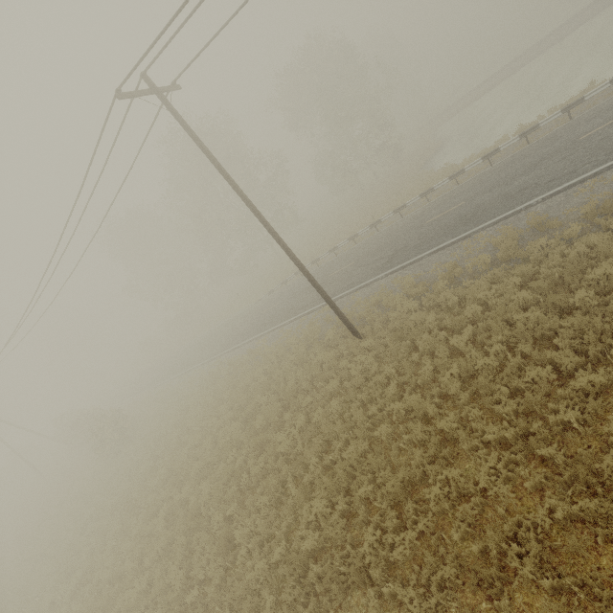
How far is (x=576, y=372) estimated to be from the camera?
7043 millimetres

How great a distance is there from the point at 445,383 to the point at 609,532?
4.04 metres

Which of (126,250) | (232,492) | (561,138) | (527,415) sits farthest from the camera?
(126,250)

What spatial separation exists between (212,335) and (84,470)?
14.8 metres

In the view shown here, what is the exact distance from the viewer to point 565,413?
6.52 meters

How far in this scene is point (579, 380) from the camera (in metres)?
6.41

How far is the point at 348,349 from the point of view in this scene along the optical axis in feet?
43.5

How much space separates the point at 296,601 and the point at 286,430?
5304mm

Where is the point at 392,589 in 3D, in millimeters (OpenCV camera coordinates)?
(1678, 5541, 6000)

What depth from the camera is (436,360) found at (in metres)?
9.31

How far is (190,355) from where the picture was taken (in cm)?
3164

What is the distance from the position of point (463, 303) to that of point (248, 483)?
10.4 m

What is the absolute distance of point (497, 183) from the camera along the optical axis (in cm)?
1614

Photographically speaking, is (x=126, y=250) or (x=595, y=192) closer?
(x=595, y=192)

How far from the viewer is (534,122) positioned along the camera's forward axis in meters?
19.2

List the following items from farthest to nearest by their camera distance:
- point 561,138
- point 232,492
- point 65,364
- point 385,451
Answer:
1. point 65,364
2. point 561,138
3. point 232,492
4. point 385,451

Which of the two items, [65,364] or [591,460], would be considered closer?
[591,460]

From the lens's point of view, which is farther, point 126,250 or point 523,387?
point 126,250

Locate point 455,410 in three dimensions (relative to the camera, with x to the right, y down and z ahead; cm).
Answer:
(406, 283, 835)

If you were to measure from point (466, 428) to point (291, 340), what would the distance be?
447 inches

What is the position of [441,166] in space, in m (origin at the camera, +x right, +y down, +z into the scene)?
(12.10, -12.62, 27.56)
